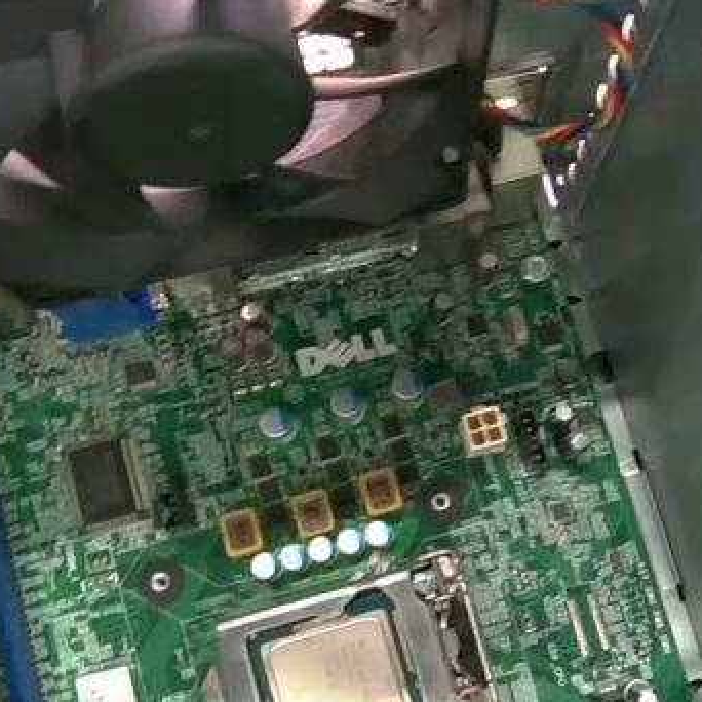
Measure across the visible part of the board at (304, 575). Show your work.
Real span: about 15.9 cm
Opposite edges: (32, 647), (626, 491)
Span in the image = sqrt((626 - 32)^2 + (647 - 491)^2) = 614 px
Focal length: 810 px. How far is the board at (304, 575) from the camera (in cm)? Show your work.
Depth = focal length * real span / span in the image = 810 * 15.9 / 614 = 21.0 cm
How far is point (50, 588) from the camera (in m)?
0.207
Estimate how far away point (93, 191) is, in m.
0.149
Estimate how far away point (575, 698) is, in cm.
21.3
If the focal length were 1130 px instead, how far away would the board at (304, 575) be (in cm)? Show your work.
Depth = focal length * real span / span in the image = 1130 * 15.9 / 614 = 29.3 cm
